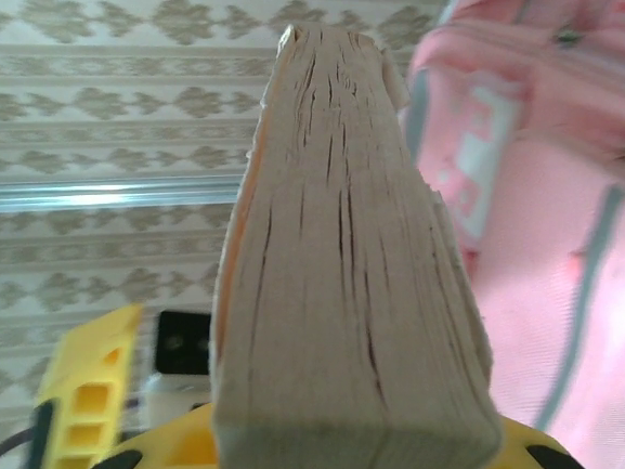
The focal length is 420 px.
Estimate depth: the spot at (472,105).
[A] 301 millimeters
[B] 592 millimeters
[C] 78 millimeters
[D] 153 millimeters

[A]

how far away is the spot at (31,226) from the camera in this shot
[A] 283 millimeters
[B] 1252 millimeters
[C] 465 millimeters
[D] 763 millimeters

[D]

ok so the spot at (623,313) and the spot at (427,199), which one is further away from the camera in this shot
[A] the spot at (623,313)
[B] the spot at (427,199)

[A]

Distance from camera to the spot at (12,240) minus distance to the spot at (500,242): what is it?
[A] 467 millimeters
[B] 931 millimeters
[C] 118 millimeters
[D] 234 millimeters

[A]

How far away does the spot at (496,68) sit from the point where this was shot?
[A] 576 millimeters
[B] 274 millimeters

[B]

